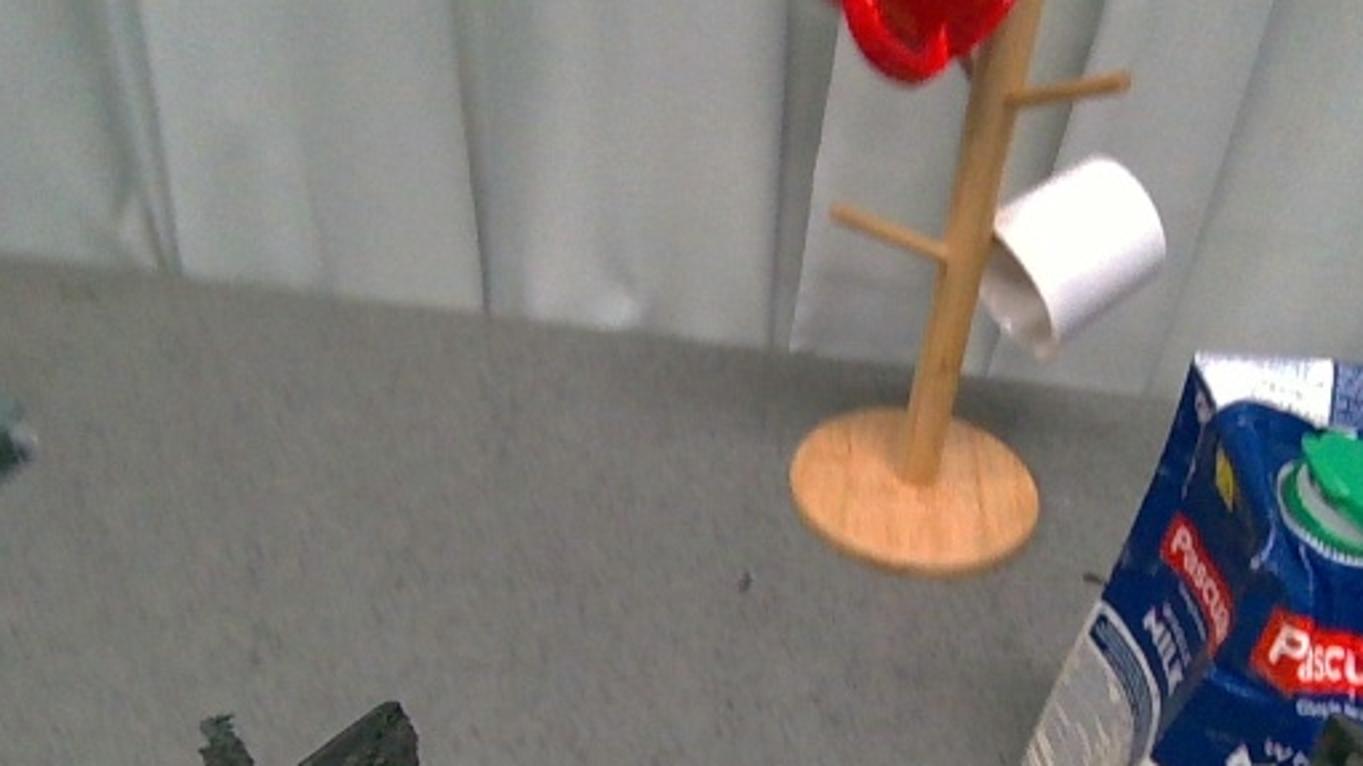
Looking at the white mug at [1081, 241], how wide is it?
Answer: 6.3 centimetres
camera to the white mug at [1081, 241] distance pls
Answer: 46.6 centimetres
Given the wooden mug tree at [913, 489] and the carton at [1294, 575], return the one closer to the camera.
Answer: The carton
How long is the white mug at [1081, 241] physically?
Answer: 9.3 centimetres
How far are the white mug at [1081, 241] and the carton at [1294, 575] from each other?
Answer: 25.7 centimetres
